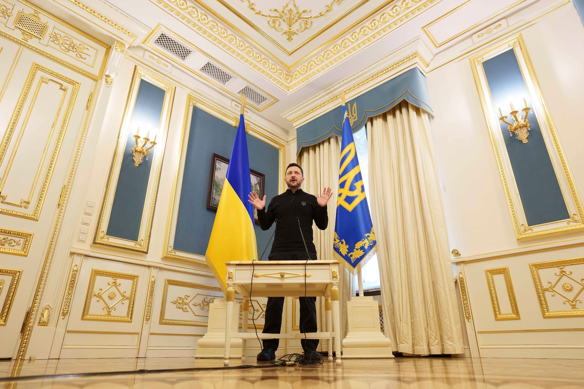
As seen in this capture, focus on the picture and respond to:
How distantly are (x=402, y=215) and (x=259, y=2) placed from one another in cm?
292

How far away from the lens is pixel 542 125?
10.4 ft

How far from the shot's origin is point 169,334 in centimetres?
336

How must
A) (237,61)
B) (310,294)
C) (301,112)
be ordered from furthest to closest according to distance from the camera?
(301,112), (237,61), (310,294)

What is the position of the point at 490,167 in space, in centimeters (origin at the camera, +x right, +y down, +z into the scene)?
(197, -27, 340)

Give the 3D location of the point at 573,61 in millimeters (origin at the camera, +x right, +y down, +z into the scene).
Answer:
(2631, -1241, 3211)

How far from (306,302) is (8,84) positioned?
319 centimetres

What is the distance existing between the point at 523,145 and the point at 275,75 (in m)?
3.04

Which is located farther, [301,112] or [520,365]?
[301,112]

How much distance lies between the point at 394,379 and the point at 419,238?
257 centimetres

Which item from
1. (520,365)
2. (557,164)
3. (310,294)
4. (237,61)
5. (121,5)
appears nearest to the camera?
(520,365)

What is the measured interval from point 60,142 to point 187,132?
1.36 meters

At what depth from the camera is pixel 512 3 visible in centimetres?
363

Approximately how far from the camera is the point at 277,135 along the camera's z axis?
5441mm

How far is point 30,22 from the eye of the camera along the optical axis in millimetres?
3270

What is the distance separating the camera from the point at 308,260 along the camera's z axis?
2408 mm

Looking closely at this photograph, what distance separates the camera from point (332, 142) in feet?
15.4

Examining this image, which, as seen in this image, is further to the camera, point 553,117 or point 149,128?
point 149,128

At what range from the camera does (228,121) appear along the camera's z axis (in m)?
4.77

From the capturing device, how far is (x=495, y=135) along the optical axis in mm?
3436

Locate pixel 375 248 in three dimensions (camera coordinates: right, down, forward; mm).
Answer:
(817, 527, 3354)

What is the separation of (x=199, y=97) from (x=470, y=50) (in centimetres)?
333
